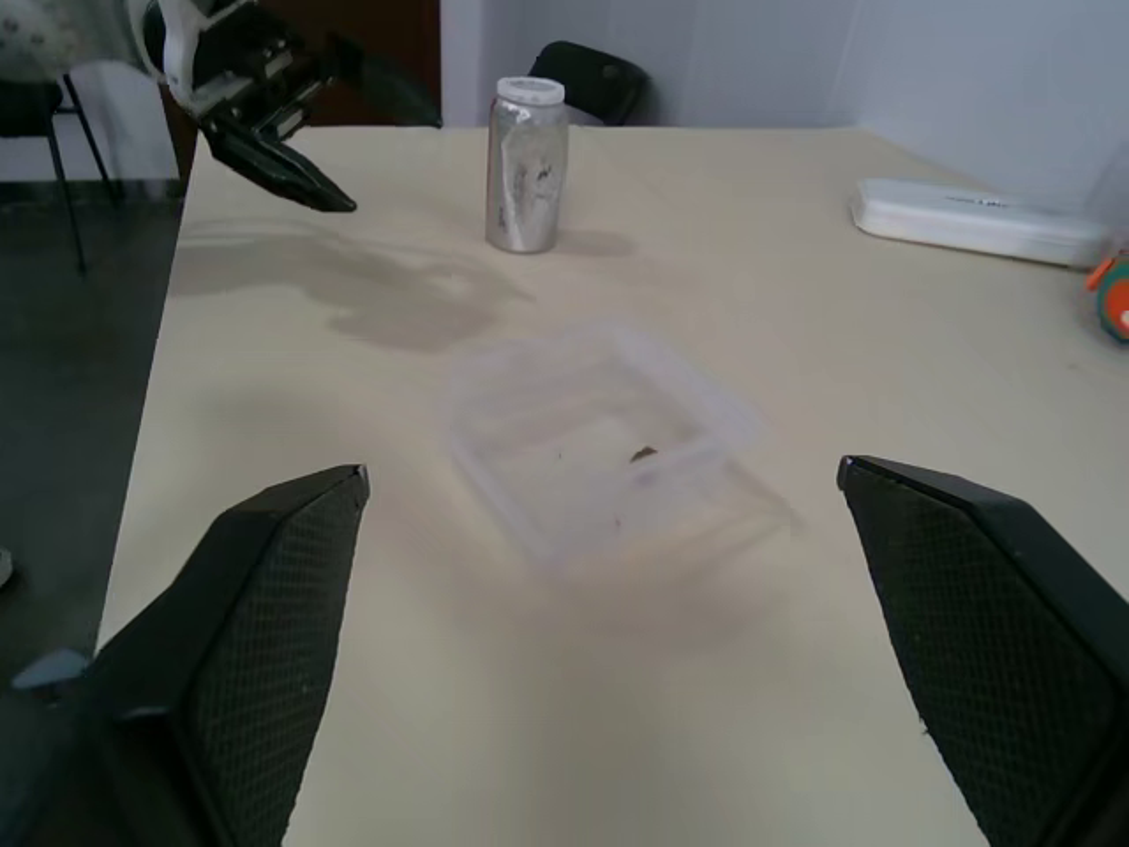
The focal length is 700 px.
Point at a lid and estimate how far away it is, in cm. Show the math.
Location: (523, 89)
Edges: (498, 91), (565, 91)
Size in pixels = 565 - 498 = 67 px
Real size ≈ 4.3 cm
Distance from the camera = focal length * real size / size in pixels = 700 * 4.3 / 67 = 44.9 cm
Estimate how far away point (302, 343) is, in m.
0.378
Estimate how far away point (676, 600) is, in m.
0.262
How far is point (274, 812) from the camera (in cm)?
6.8
